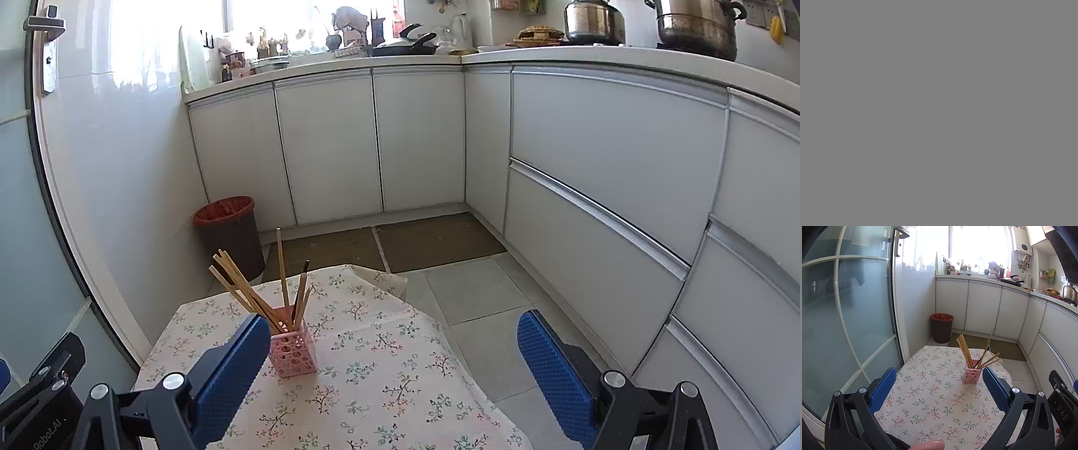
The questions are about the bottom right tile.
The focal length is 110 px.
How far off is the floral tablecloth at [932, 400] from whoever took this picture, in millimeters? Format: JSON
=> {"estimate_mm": 396}
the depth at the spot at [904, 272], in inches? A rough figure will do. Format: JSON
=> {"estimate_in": 23}
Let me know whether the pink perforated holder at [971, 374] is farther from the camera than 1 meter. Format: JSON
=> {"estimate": false}
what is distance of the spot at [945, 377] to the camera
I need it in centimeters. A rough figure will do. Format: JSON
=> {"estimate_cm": 51}
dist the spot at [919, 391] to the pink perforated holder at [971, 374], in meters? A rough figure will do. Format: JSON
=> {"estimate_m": 0.24}
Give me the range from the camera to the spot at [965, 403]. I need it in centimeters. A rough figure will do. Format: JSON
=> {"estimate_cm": 38}
